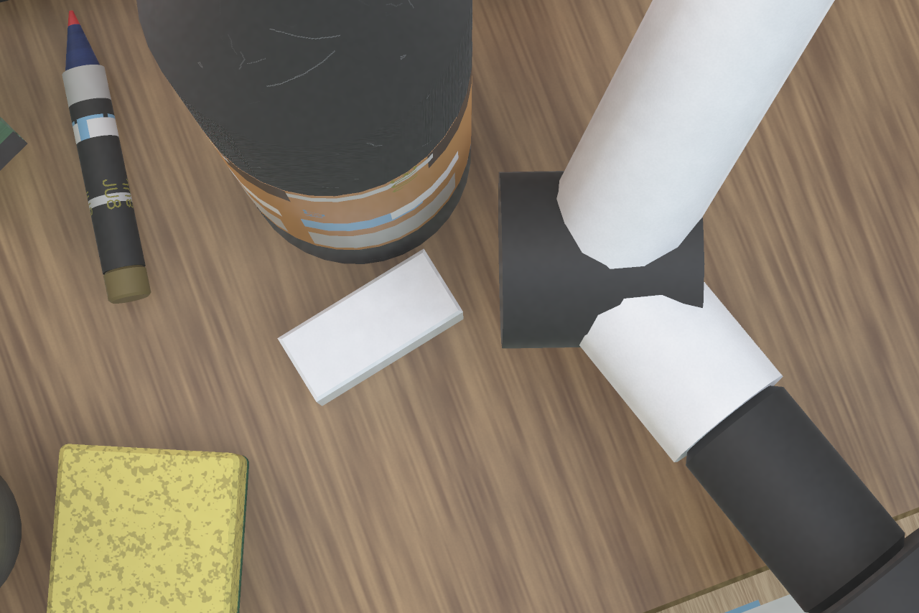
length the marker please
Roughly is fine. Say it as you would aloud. twelve centimetres
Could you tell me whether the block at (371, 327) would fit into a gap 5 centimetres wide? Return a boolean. true
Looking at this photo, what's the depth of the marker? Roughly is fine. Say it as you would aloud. sixty-nine centimetres
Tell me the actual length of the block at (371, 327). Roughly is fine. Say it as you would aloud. six centimetres
